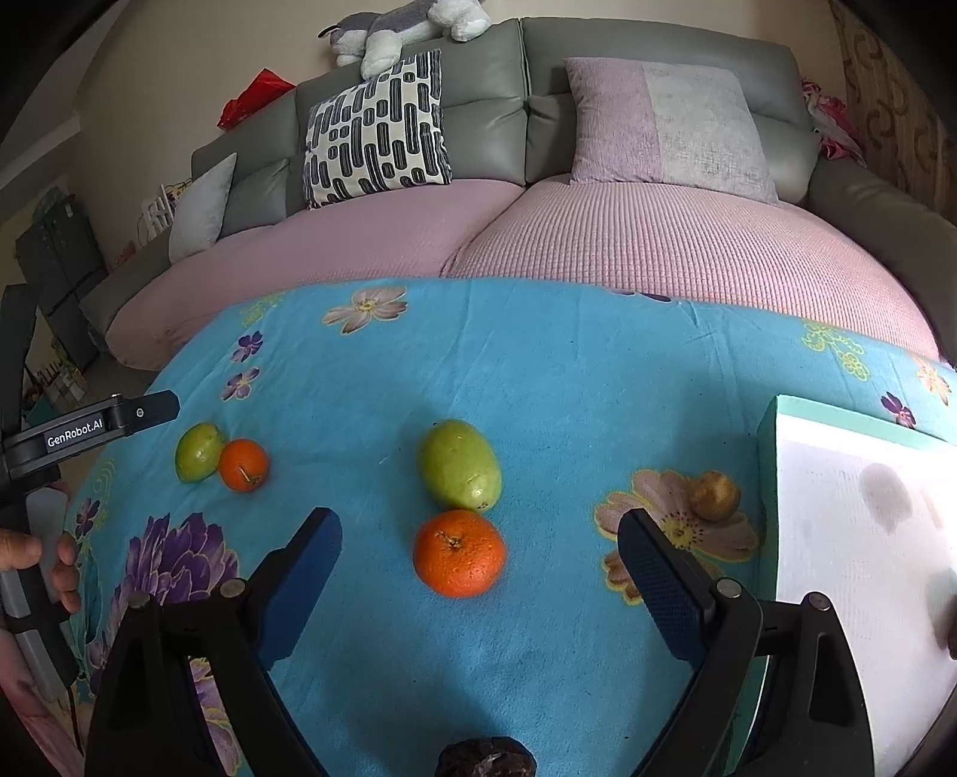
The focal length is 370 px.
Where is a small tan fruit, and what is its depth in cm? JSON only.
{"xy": [712, 495], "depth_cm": 14.2}
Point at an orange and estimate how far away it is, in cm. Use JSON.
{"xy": [460, 551], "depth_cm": 13.8}
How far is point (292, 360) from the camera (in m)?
0.295
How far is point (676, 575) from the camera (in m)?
0.071
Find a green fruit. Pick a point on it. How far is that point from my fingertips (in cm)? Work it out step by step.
Where the fingertips would meet: at (479, 511), depth ≈ 12.9 cm
Green fruit: at (460, 470), depth ≈ 16.5 cm
Ahead = object depth − fingertip depth = 16.5 − 12.9 = 3.6 cm
Right of the fingertips ≈ -0.9 cm
Down from the fingertips ≈ -0.9 cm
Total distance = √(ahead² + right² + down²) = √(3.6² + (-0.9)² + (-0.9)²) = 3.8 cm
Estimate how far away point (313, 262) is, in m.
0.489
